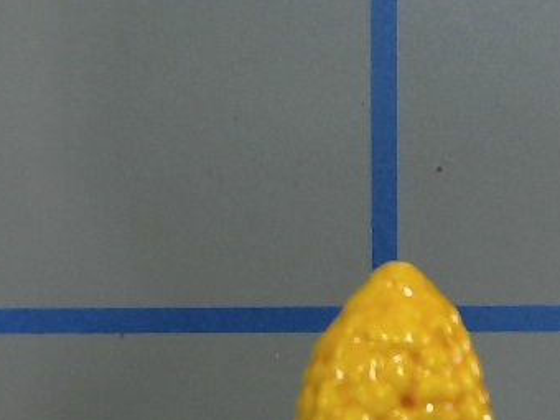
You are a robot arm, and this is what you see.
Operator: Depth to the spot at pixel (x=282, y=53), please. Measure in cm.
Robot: 29.6 centimeters
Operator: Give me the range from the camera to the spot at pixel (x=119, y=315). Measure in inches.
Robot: 11.9 inches
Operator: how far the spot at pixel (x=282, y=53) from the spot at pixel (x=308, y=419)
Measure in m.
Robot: 0.181 meters
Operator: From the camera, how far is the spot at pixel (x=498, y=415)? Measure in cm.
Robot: 28.4 centimeters
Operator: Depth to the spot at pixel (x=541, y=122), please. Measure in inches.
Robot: 11.2 inches
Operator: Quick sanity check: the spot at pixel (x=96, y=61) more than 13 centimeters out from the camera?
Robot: yes
